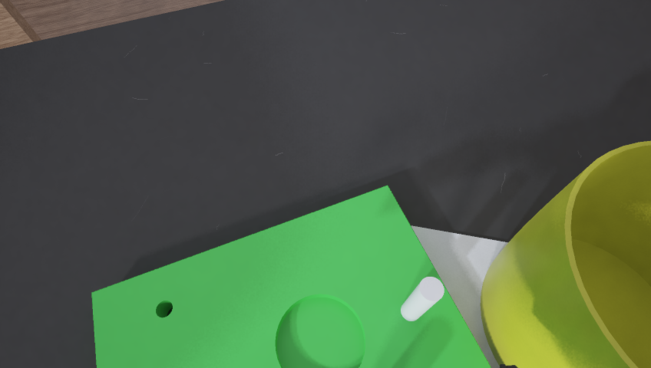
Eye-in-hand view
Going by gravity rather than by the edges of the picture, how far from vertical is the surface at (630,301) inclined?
roughly 90°
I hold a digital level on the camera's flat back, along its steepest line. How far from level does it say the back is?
roughly 31°
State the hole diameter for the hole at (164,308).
roughly 1 cm
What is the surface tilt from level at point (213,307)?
roughly 0°
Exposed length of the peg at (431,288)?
roughly 5 cm
